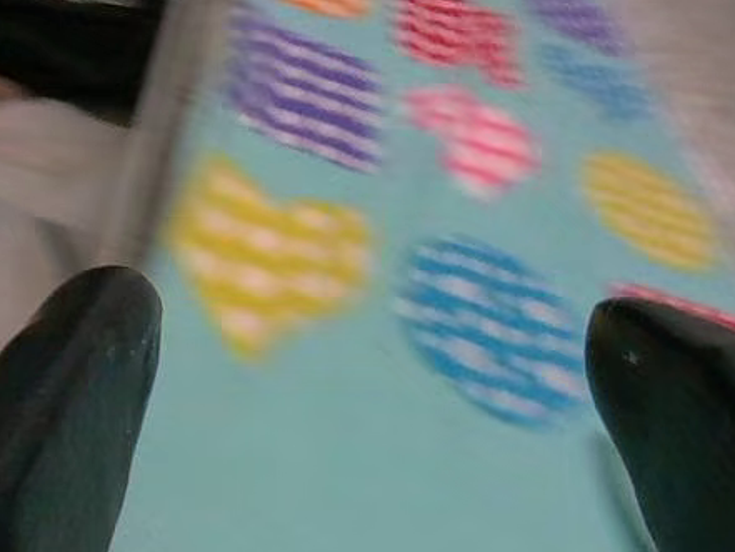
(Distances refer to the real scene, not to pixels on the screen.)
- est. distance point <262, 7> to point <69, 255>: 45 centimeters.
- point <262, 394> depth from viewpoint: 30 centimeters.
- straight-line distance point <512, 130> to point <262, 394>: 36 centimeters.
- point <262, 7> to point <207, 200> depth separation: 16 centimeters.
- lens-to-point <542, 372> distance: 40 centimeters.
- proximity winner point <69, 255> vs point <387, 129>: Point <387, 129>.
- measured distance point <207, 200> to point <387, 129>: 18 centimeters.
